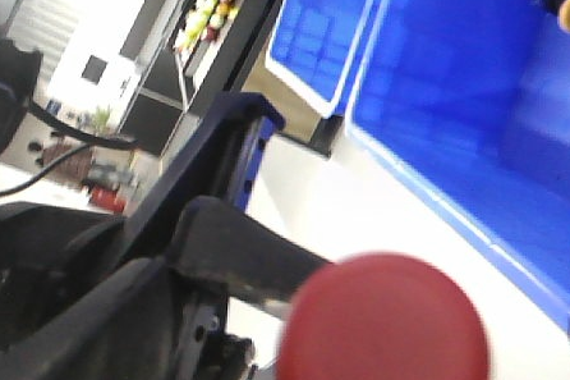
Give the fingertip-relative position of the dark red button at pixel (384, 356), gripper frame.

right: 1 millimetre, down: 2 millimetres and back: 13 millimetres

